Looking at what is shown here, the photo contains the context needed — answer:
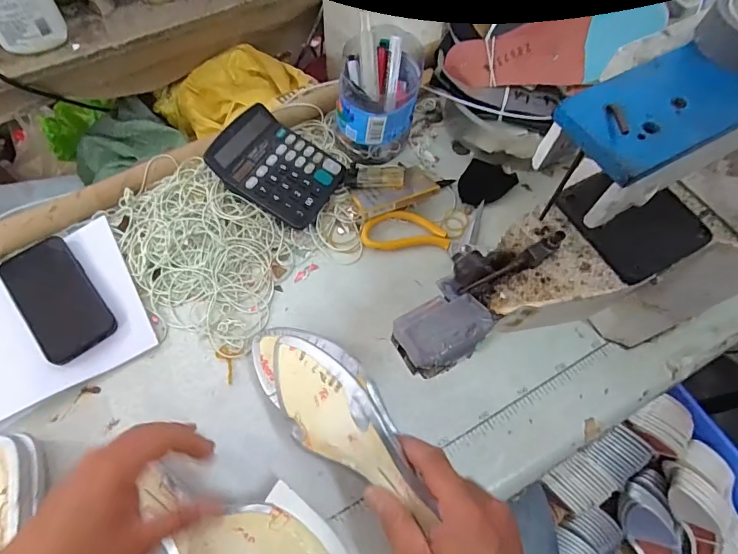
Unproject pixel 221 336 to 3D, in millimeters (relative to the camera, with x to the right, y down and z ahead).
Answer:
(-162, 65, 475)

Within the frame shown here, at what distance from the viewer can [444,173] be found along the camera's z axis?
22.97 inches

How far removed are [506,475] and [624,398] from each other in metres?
0.147

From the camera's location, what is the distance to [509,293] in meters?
0.319

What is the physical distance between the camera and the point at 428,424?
1.507 feet

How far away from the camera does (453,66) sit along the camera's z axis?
560 millimetres

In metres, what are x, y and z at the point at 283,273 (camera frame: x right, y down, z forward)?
(-0.101, -0.004, 0.513)

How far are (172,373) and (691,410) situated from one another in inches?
42.21

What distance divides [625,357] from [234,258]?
1.433 ft

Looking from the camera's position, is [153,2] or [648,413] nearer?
[153,2]

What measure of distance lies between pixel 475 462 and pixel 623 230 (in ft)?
0.815

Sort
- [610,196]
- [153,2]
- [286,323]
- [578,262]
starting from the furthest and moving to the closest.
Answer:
1. [153,2]
2. [286,323]
3. [578,262]
4. [610,196]

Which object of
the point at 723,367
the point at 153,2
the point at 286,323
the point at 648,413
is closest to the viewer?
the point at 286,323

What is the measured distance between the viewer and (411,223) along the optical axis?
1.791ft

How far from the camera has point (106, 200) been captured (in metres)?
0.521

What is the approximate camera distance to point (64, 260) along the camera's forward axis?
0.477m

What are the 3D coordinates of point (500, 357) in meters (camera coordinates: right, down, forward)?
(0.137, 0.085, 0.486)

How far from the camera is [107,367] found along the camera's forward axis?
45.3 cm

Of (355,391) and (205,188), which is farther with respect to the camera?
(205,188)

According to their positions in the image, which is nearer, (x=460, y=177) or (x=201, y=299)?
(x=201, y=299)

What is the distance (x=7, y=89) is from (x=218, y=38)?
0.395 m

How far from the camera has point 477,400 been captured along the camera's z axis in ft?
1.539

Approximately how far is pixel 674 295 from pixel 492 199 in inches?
8.85
